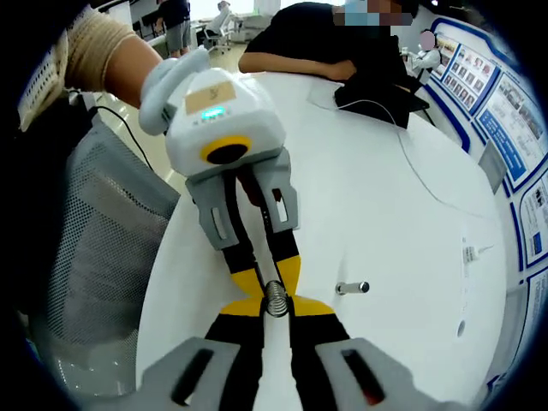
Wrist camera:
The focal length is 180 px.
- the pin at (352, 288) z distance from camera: 16.7 centimetres
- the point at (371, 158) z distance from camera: 30.5 centimetres
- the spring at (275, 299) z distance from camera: 11.5 centimetres
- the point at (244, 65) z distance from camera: 43.8 centimetres
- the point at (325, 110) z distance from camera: 35.9 centimetres
